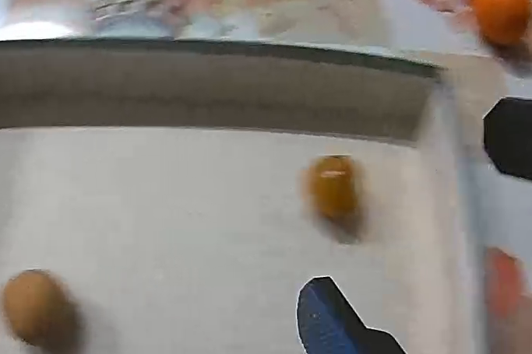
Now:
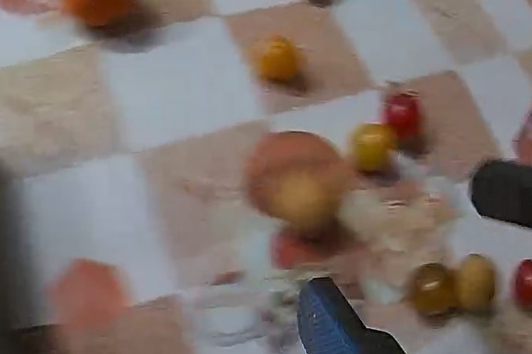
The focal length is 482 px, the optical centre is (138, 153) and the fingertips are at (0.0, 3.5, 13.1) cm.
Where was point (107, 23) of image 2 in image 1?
[507, 44]
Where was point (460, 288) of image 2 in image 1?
out of view
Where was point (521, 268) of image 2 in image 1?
out of view
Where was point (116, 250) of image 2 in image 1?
[519, 245]
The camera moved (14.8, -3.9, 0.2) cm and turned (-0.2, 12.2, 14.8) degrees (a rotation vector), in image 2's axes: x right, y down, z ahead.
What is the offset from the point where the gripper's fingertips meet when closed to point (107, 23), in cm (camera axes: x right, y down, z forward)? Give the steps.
Match in image 1: (507, 44)
Lens distortion: too large to triangulate
Depth by eye ≈ 23.2 cm
Right of the camera = (x - centre x) × depth / focal length = (107 - 138) × 23.2 / 482 = -1.5 cm
Down from the camera = (y - centre y) × depth / focal length = (23 - 153) × 23.2 / 482 = -6.3 cm
From the fingertips = (right, down, depth) - fingertips = (-1.5, -6.3, 23.2) - (0.0, 3.5, 13.1) = (-1.5, -9.8, 10.1) cm
Is that point where the fingertips would close? no
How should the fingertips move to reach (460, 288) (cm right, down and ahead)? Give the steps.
Match in image 1: out of view, so can't triangulate
Depth by eye ≈ 17.0 cm
Right of the camera ≈ 14.1 cm
Down from the camera ≈ 5.9 cm
From the fingertips = (right, down, depth) - fingertips = (14.1, 5.9, 17.0) - (0.0, 3.5, 13.1) = (14.1, 2.4, 3.9) cm
Is that point where the fingertips would close? no
